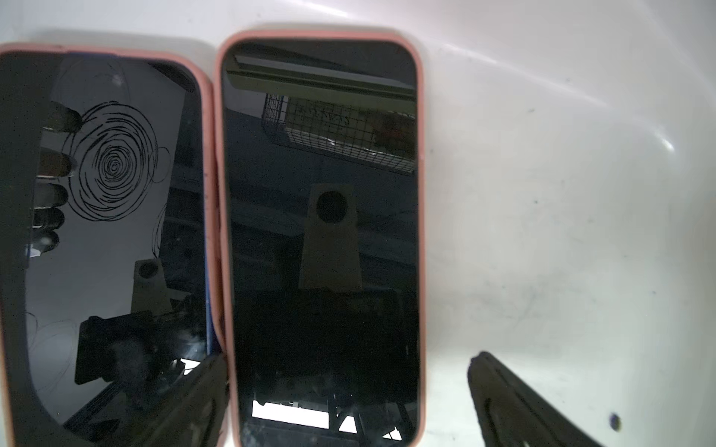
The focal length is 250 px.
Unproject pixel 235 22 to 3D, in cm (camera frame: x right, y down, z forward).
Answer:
(-4.3, -6.9, 9.3)

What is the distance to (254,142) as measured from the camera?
3.53 inches

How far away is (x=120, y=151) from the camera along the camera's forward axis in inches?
3.57

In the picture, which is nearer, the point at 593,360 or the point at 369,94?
the point at 369,94

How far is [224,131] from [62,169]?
0.060 metres

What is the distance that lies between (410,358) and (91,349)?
0.399 feet

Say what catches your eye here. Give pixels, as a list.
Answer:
- phone (322, 232)

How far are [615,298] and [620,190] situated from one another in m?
0.045

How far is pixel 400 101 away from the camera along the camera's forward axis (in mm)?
96

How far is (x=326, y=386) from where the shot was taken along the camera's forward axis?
97 mm

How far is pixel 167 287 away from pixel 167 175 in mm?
38

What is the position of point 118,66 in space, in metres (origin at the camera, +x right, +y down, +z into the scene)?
(-0.083, -0.052, 0.089)

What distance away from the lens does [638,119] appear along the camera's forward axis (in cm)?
10.7

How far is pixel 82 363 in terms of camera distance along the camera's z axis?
0.094 meters

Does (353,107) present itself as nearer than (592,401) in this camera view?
Yes

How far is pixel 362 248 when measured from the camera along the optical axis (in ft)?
0.316

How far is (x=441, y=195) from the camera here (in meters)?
0.104
